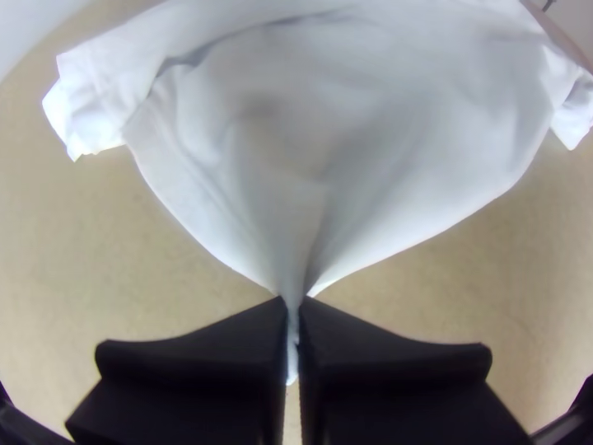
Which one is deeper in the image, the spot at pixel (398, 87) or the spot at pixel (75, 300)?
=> spot at pixel (398, 87)
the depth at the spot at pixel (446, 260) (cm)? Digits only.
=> 13.6
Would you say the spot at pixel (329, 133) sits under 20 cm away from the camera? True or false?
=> true
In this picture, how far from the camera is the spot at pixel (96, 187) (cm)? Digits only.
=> 13.4
